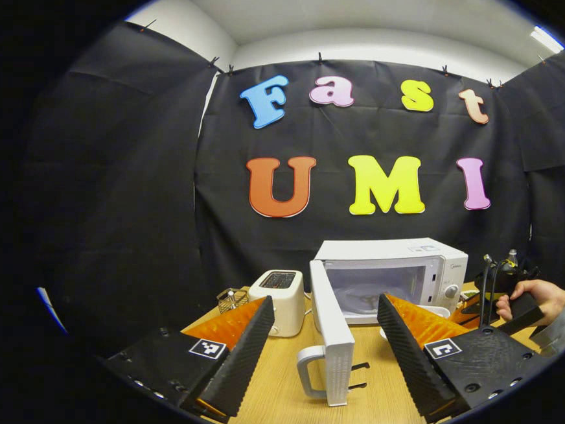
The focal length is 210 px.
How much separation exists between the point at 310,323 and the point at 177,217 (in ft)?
2.19

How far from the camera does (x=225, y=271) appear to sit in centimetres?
87.9

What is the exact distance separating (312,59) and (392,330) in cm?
135.1

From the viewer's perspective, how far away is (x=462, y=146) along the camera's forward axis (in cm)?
64.1

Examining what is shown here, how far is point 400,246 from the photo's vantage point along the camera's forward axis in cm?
50.4

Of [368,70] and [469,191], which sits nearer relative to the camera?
[469,191]

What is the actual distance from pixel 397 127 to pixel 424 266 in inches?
27.97

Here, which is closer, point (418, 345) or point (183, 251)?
point (418, 345)

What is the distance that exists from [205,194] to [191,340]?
2.885 feet

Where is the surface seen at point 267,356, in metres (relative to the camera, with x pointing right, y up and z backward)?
(-0.059, -0.366, -0.363)

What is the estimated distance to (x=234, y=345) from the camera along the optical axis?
0.260ft

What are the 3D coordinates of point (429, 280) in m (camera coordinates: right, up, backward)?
(0.330, -0.188, -0.369)

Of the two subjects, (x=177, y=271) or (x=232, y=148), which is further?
(x=232, y=148)

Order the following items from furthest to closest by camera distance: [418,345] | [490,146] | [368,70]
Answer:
[368,70], [490,146], [418,345]

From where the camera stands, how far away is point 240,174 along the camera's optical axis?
880 millimetres

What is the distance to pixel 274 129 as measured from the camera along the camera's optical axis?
87.8 centimetres

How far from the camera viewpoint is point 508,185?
0.54 m

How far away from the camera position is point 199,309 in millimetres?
817

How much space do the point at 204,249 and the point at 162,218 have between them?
25.5 centimetres

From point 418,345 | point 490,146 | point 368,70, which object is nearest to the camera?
point 418,345

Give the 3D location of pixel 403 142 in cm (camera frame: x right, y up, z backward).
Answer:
(51.2, 35.2, -74.0)

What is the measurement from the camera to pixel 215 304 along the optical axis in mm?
893

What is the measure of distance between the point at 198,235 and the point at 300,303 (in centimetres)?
59.2
